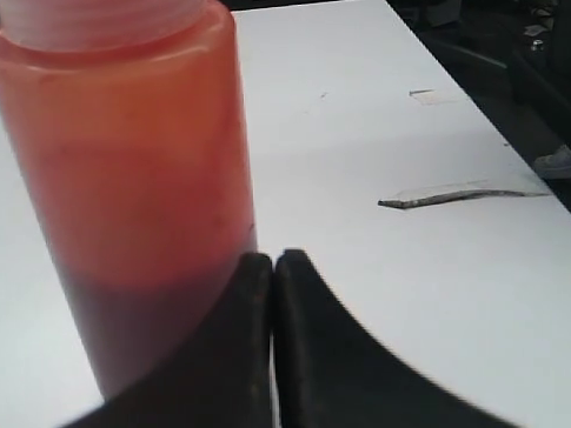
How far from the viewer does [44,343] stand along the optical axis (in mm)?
257

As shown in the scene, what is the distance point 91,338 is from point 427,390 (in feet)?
0.492

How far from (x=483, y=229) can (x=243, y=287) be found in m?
0.229

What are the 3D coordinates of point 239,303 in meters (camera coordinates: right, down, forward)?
(-0.008, 0.015, 0.098)

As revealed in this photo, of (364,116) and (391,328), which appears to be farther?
(364,116)

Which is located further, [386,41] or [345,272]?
[386,41]

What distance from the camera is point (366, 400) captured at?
2.70 inches

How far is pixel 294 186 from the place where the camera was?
34.2 cm

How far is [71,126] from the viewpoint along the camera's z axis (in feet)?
0.458

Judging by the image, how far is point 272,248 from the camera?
11.82 inches

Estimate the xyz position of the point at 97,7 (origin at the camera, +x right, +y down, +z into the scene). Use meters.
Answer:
(-0.043, -0.047, 0.129)

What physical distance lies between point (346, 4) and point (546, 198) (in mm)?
349

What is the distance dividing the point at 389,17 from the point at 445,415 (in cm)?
54.2

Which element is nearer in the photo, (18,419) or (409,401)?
(409,401)

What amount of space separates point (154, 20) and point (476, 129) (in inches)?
11.59

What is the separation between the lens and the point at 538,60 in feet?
1.316

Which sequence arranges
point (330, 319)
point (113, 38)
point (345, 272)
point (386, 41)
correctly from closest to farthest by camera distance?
1. point (330, 319)
2. point (113, 38)
3. point (345, 272)
4. point (386, 41)

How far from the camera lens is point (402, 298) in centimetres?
27.2

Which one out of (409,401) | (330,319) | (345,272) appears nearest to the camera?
(409,401)

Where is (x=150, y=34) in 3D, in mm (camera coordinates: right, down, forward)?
(-33, -44, 137)

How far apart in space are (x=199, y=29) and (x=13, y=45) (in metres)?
0.046

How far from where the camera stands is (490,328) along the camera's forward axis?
25.7 cm

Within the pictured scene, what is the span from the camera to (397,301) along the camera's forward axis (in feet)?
0.885
